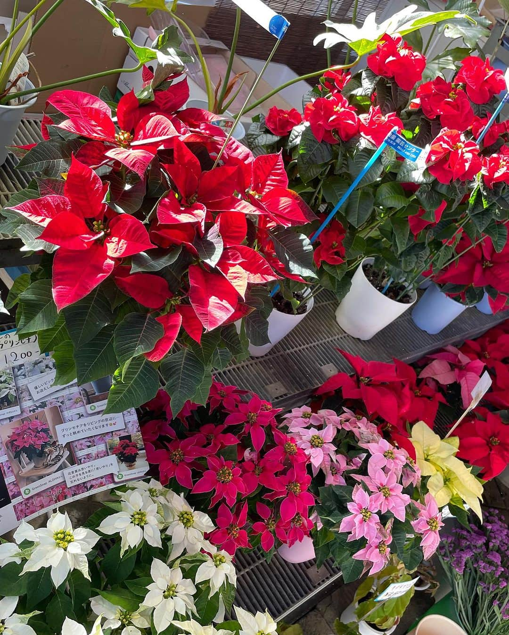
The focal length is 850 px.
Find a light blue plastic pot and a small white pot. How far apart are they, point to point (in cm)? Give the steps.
Light blue plastic pot: pixel (435, 310), depth: about 151.9 cm
Small white pot: pixel (367, 307), depth: about 138.3 cm
Difference across the image: about 14.0 cm
Depth difference = 151.9 - 138.3 = 13.6 cm
Distance = sqrt(difference across the image^2 + depth difference^2) = sqrt(14.0^2 + 13.6^2) = 19.5 cm
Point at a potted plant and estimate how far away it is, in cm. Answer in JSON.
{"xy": [233, 467], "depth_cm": 100.3}
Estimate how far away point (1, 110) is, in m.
0.900
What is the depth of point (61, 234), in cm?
78.4
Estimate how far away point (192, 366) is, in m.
0.875
